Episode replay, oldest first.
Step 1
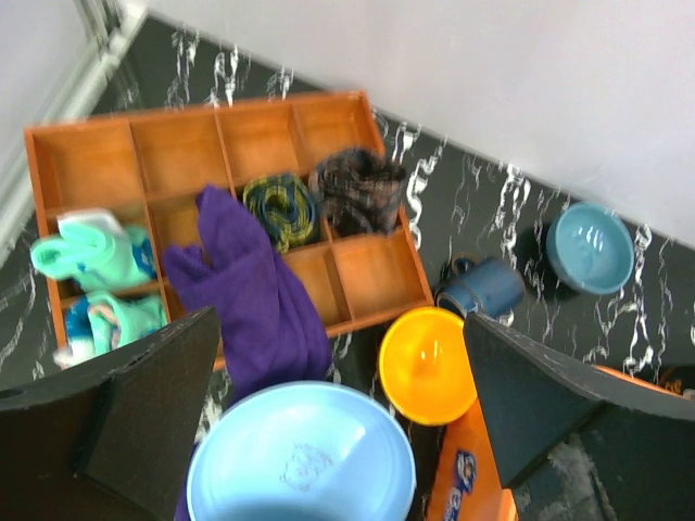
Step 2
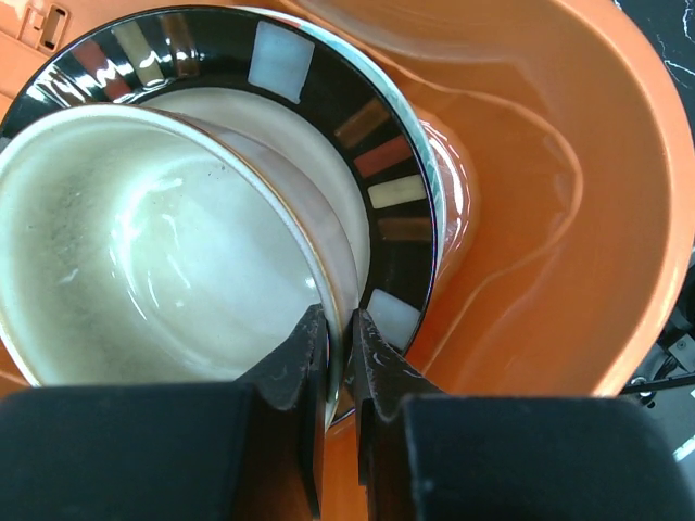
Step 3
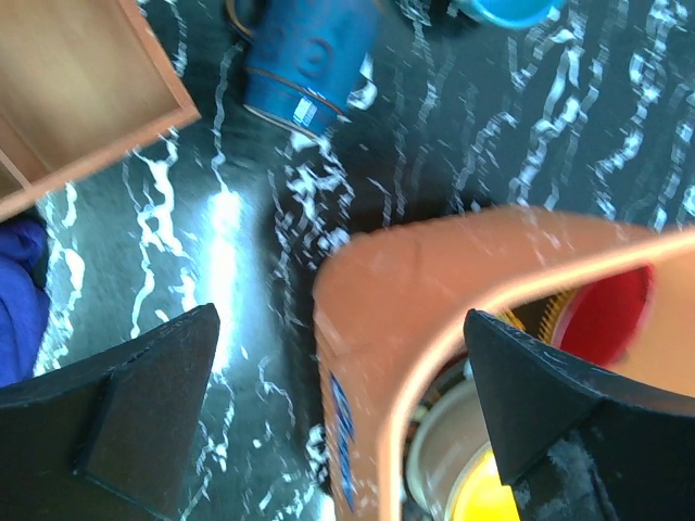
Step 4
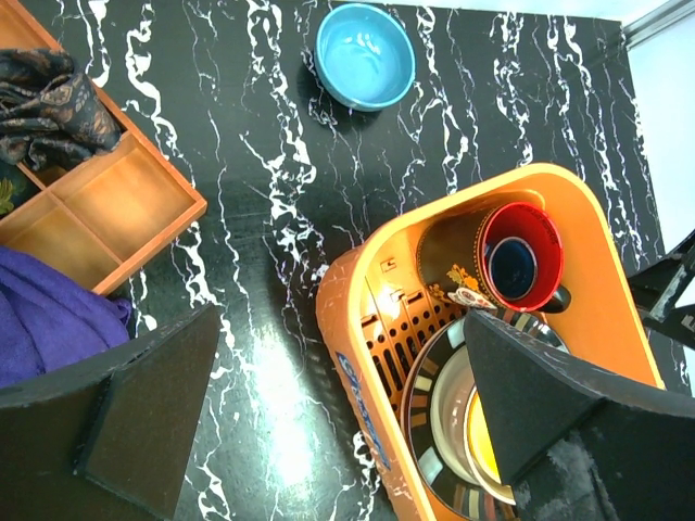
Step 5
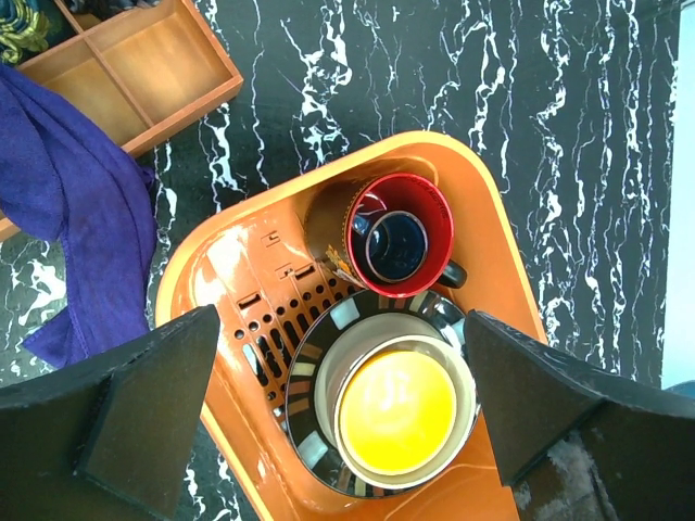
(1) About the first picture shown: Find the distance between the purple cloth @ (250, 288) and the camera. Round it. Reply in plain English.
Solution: The purple cloth @ (250, 288) sits about 36 cm away.
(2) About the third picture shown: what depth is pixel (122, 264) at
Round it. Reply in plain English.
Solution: It's roughly 28 cm from the lens.
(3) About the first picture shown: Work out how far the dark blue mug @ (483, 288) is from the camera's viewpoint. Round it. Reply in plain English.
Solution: Depth: 45 cm.
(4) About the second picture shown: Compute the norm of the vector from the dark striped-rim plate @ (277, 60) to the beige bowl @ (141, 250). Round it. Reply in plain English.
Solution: Somewhere around 11 cm.
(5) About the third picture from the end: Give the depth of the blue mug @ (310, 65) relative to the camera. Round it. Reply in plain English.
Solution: Somewhere near 23 cm.
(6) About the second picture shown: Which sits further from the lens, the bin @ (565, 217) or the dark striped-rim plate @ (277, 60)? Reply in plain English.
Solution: That's the dark striped-rim plate.
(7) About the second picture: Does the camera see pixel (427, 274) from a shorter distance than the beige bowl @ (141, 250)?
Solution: No
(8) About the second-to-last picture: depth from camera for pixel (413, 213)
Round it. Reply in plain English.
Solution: Around 32 cm.
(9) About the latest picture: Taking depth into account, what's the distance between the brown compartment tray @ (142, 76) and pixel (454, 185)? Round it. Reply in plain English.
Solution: Looks like 30 cm.
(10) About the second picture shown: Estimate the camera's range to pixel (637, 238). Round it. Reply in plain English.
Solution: Looks like 13 cm.
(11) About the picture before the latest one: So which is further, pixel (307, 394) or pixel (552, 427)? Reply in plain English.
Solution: Pixel (307, 394) is farther.
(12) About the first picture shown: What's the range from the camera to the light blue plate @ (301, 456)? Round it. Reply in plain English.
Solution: 40 cm from the camera.
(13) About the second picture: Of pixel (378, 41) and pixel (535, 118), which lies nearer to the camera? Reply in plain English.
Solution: That would be pixel (535, 118).
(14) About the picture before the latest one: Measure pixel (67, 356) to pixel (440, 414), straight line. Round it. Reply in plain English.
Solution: My estimate is 34 cm.
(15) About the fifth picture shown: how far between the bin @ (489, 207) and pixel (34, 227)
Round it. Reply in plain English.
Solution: Best guess: 36 cm.
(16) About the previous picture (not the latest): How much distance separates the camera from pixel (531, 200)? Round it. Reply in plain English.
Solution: I'd say 42 cm.
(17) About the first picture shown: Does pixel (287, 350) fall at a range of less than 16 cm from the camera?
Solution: No
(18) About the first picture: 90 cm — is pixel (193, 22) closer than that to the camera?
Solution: Yes
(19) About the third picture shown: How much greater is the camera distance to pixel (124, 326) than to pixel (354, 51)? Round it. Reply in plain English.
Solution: by 6 cm
